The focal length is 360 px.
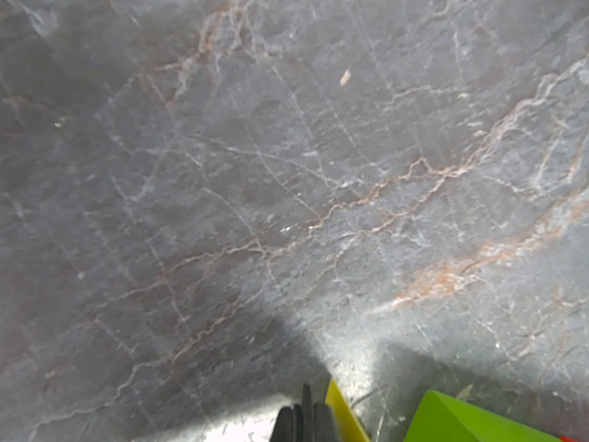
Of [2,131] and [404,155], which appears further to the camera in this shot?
[404,155]

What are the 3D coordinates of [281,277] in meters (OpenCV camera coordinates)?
(-0.004, 0.015, 0.103)

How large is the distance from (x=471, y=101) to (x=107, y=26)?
0.102 metres

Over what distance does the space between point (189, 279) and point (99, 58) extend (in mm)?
56

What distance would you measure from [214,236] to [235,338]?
28 millimetres

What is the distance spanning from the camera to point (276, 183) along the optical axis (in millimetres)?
100

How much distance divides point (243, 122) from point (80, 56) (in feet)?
0.134

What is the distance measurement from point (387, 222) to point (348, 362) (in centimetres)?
4.2

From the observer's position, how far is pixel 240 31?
0.094m

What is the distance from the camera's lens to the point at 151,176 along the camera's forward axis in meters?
0.093

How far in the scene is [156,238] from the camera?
0.095 metres

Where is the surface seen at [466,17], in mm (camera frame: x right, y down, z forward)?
(51, -56, 106)

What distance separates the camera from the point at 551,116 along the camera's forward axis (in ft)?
0.380

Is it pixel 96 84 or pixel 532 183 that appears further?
pixel 532 183

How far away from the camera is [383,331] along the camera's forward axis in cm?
11.2

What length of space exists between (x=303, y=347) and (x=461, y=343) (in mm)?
54

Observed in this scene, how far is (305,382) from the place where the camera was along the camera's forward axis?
10.8 cm

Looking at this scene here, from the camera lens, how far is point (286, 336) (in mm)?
105

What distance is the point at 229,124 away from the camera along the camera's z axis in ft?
0.315

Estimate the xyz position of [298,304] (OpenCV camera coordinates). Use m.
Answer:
(0.001, 0.023, 0.105)
